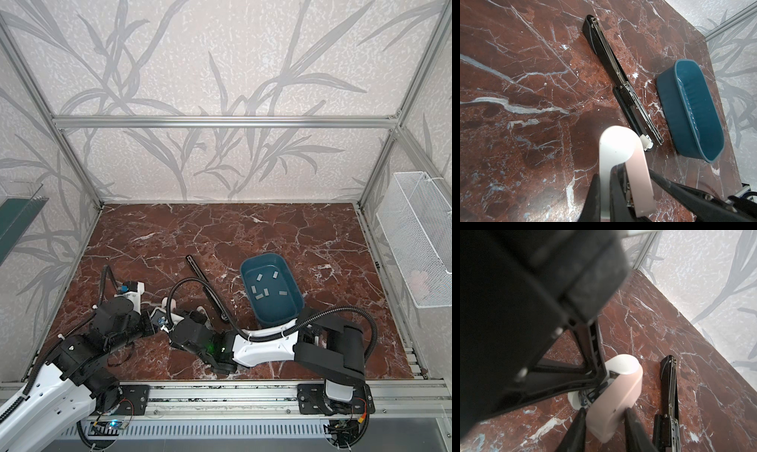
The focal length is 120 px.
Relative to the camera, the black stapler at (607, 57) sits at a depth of 24 cm.
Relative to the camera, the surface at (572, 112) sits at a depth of 21 cm.
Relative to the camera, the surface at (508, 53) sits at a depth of 18 cm.
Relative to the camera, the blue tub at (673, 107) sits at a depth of 31 cm.
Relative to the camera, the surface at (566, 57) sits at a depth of 22 cm.
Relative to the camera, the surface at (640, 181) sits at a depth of 9 cm.
